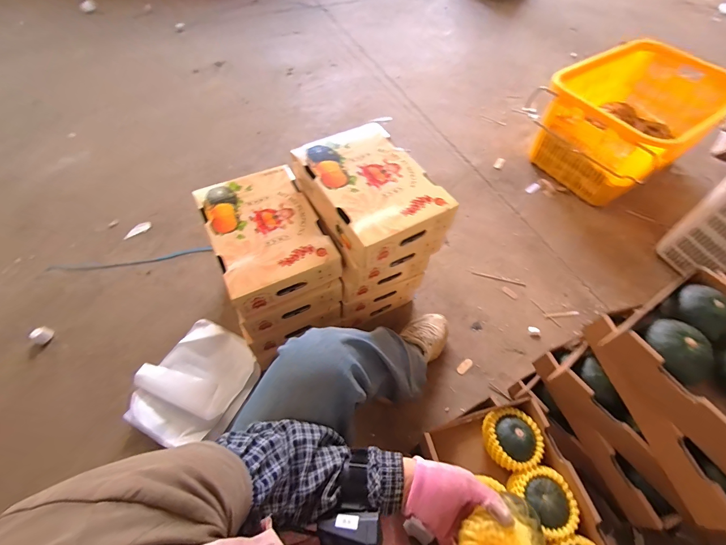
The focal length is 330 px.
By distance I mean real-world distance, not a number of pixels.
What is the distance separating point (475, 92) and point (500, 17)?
807 mm

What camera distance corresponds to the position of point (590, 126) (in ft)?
3.362

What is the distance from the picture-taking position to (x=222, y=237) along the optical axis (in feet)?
2.187

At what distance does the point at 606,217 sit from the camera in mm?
1118

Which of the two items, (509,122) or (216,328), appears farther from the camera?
(509,122)

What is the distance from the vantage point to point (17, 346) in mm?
725

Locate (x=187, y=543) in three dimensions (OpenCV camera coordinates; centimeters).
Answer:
(-9.8, 15.2, 18.7)

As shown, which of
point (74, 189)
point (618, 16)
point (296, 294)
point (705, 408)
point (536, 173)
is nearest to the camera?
point (705, 408)

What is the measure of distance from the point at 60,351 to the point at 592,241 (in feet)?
4.872

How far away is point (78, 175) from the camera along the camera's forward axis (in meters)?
1.009

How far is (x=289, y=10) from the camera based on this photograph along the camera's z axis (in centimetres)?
179.5

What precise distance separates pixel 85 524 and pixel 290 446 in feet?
0.800

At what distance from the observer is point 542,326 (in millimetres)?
908

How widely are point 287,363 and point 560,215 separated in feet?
3.515

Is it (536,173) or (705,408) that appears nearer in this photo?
(705,408)

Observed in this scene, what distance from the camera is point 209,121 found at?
53.86 inches

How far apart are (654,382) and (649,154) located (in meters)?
0.768

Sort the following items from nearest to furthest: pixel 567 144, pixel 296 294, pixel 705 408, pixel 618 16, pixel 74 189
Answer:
pixel 705 408 < pixel 296 294 < pixel 74 189 < pixel 567 144 < pixel 618 16

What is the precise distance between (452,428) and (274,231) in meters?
0.519

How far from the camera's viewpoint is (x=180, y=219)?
38.91 inches

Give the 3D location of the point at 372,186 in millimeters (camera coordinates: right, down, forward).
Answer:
(20, -176, 680)

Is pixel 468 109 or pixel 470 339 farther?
pixel 468 109

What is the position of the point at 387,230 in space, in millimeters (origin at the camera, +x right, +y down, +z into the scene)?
(44, -77, 606)
